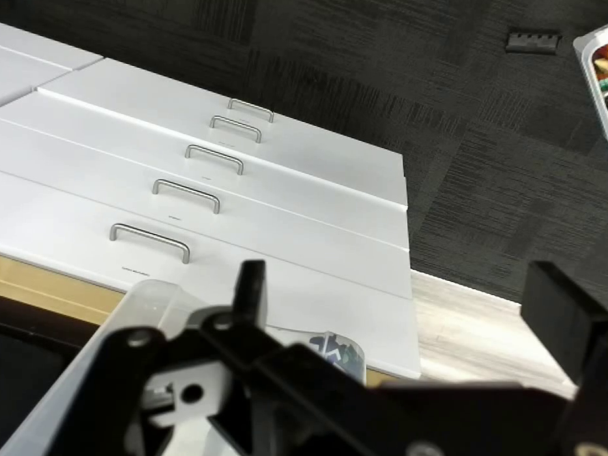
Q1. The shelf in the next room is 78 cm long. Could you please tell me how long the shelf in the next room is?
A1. 78 cm

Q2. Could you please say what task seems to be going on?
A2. Possibly moving or handling a clear plastic container.

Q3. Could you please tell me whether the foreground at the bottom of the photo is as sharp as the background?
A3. No, the dark parts in the foreground look blurrier than the background.

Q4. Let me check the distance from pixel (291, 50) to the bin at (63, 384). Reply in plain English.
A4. distance from pixel (291, 50) to the bin at (63, 384) is roughly 1107 mm

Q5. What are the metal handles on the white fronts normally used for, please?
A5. They are normally used for pulling drawers open and pushing them closed.

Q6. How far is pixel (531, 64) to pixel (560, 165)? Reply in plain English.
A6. The segment joining pixel (531, 64) and pixel (560, 165) has a length of 304 mm.

